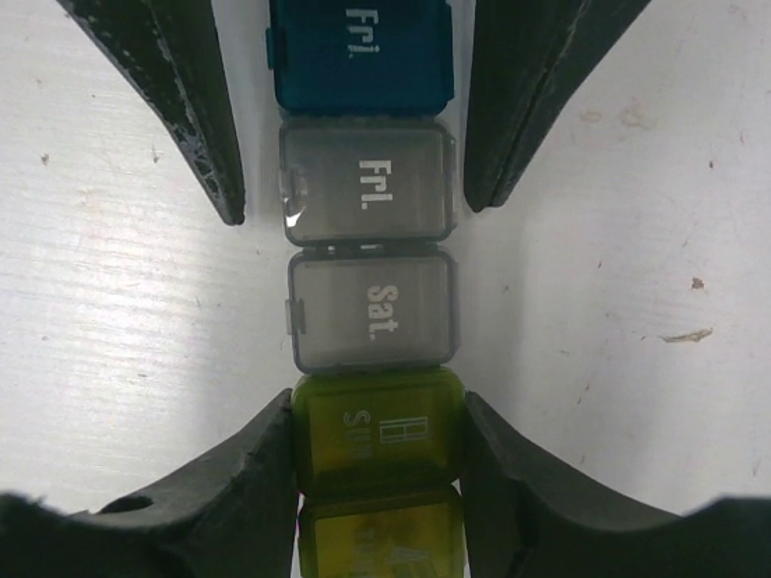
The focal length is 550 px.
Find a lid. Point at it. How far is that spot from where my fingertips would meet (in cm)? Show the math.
Where the fingertips would meet: pixel (382, 403), depth ≈ 14.9 cm
Lid: pixel (372, 180), depth ≈ 12.2 cm
Forward = object depth - fingertip depth = 12.2 - 14.9 = -2.7 cm
Right of the fingertips ≈ -0.2 cm
Down from the fingertips ≈ -5.3 cm
Distance = sqrt(forward^2 + right^2 + down^2) = sqrt((-2.7)^2 + (-0.2)^2 + (-5.3)^2) = 6.0 cm
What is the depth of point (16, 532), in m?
0.037
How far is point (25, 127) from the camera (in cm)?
14.4
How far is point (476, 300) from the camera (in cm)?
16.0
